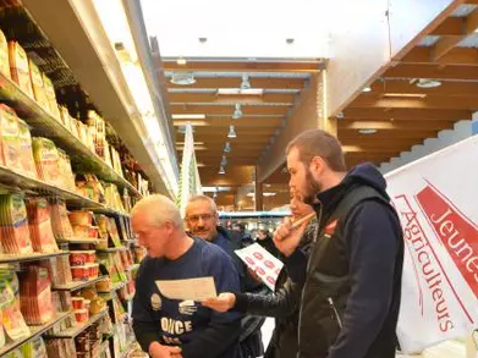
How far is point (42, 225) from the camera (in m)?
2.41
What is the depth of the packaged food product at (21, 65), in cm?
218.2
